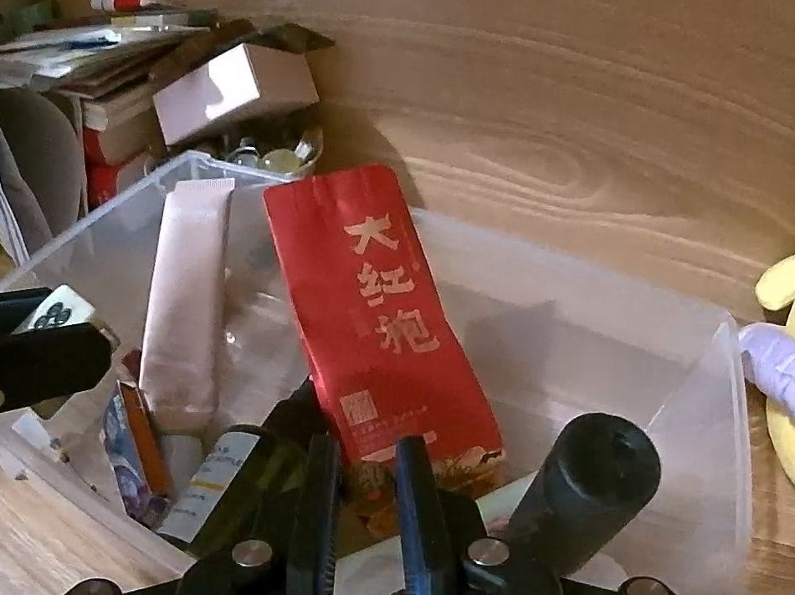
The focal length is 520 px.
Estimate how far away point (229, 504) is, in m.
0.143
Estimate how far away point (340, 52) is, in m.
0.289
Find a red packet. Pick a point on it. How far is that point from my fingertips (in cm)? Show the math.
Where the fingertips would meet: at (365, 467), depth ≈ 12.9 cm
Red packet: at (391, 369), depth ≈ 18.1 cm
Forward = object depth - fingertip depth = 18.1 - 12.9 = 5.2 cm
Right of the fingertips ≈ 1.0 cm
Down from the fingertips ≈ -2.1 cm
Distance = √(forward² + right² + down²) = √(5.2² + 1.0² + (-2.1)²) = 5.7 cm
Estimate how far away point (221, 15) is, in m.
0.300
